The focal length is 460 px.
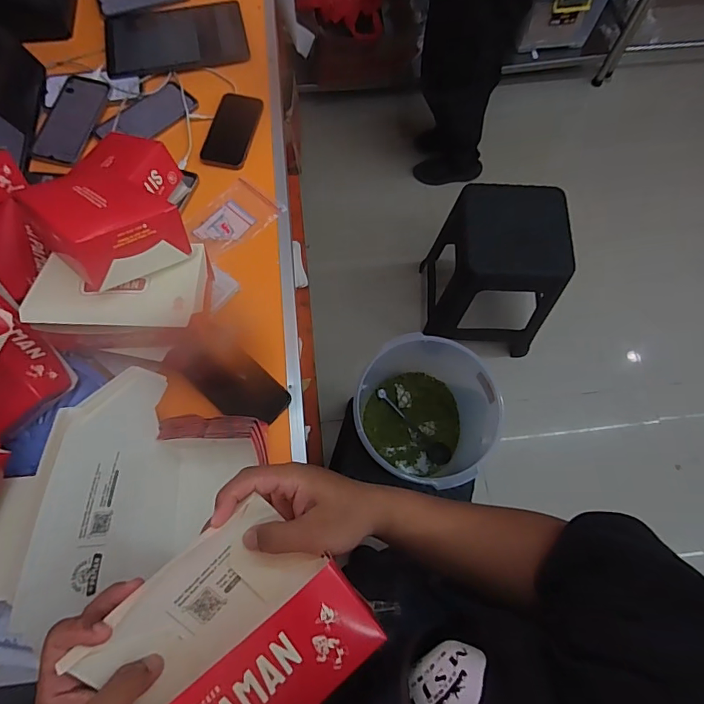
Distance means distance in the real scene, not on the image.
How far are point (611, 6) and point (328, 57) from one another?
3.623 feet

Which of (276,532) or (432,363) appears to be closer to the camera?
(276,532)

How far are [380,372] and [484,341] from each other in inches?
26.73

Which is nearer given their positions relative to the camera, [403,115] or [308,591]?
[308,591]

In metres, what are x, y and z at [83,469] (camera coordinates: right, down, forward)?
(-0.261, 0.114, 0.449)

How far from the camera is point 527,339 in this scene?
1.449 metres

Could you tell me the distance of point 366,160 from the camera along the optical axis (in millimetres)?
1849

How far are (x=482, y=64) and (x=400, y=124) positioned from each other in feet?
1.644

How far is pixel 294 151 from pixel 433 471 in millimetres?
1071

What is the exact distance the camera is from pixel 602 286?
192.7 cm

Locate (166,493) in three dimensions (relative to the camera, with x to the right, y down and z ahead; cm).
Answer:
(-22.2, 16.8, 55.1)

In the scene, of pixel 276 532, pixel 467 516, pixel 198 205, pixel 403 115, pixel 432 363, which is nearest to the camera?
pixel 276 532

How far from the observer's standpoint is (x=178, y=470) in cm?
58.2

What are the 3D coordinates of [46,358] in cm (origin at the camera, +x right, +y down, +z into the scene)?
(-36.6, 0.8, 55.3)

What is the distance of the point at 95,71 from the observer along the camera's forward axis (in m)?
0.795

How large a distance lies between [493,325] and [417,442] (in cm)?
90.1

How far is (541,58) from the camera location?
178.7 centimetres

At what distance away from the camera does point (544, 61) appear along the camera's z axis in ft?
5.904

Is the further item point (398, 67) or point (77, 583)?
point (398, 67)

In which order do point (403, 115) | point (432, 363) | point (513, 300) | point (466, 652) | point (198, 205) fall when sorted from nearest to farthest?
point (466, 652), point (198, 205), point (432, 363), point (513, 300), point (403, 115)

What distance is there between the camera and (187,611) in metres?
0.370

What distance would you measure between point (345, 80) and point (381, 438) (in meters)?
1.429

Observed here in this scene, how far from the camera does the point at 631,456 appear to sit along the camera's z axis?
5.235 ft
